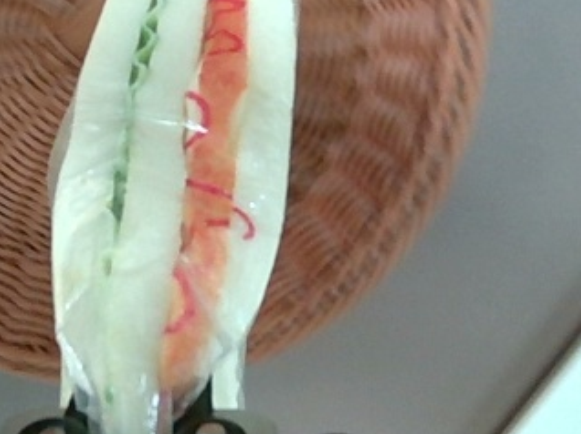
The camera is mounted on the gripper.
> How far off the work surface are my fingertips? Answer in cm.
17.2
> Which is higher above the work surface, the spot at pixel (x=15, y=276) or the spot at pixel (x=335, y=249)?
spot at pixel (x=335, y=249)
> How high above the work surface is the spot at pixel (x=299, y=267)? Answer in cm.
4.2
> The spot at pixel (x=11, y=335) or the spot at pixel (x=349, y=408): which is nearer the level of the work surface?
spot at pixel (x=349, y=408)
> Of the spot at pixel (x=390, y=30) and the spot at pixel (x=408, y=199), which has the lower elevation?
spot at pixel (x=390, y=30)
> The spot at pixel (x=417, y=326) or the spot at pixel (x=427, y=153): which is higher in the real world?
spot at pixel (x=427, y=153)
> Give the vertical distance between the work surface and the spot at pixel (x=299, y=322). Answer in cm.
5.7
